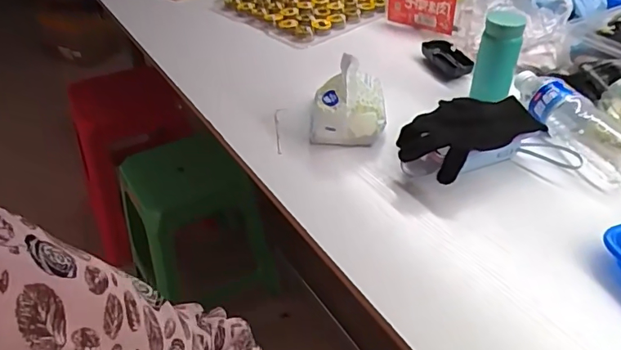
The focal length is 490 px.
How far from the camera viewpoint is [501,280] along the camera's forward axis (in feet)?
1.668

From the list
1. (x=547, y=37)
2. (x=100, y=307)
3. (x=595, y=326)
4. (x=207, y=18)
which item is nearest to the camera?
(x=100, y=307)

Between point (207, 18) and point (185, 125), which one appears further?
point (185, 125)

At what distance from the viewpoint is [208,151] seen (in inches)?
45.76

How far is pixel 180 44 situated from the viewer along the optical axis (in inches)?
47.39

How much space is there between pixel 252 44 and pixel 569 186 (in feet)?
2.230

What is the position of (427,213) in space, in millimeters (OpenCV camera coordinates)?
(143, 46, 597)

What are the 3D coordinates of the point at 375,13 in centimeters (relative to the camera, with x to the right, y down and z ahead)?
(14.4, -35.7, 108.6)

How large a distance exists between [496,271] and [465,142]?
6.67 inches

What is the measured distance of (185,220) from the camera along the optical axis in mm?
1157

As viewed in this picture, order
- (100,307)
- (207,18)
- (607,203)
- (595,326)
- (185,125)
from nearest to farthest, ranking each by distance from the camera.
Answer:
(100,307) → (595,326) → (607,203) → (207,18) → (185,125)

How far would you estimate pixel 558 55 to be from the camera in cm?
84.5

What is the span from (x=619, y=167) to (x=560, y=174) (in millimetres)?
64

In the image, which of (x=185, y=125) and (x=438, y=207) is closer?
(x=438, y=207)

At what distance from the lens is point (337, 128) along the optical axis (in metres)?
0.671

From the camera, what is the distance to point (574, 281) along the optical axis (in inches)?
20.00

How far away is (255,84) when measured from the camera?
3.583 feet

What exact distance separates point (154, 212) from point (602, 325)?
0.916 meters

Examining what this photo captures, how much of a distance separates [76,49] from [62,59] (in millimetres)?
148

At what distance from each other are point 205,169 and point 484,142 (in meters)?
0.706

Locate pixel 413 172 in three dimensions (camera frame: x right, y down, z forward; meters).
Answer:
(0.132, -0.003, 0.629)

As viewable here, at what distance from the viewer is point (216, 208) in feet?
3.727

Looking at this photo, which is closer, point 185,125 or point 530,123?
point 530,123
